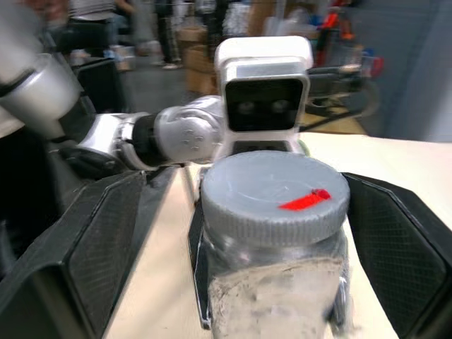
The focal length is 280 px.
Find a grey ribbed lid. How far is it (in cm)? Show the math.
Position in the image: (247, 186)
Edge pixels: (202, 199), (348, 199)
Span in pixels = 348 - 202 = 146 px
Actual span ≈ 4.3 cm
Depth = focal length × actual span / span in pixels = 280 × 4.3 / 146 = 8.2 cm
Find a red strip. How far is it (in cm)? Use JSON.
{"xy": [319, 195], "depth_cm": 8.4}
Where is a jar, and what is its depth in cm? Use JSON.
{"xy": [275, 206], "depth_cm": 7.9}
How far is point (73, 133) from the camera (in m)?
0.268
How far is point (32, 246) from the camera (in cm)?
5.8
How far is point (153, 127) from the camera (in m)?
0.260
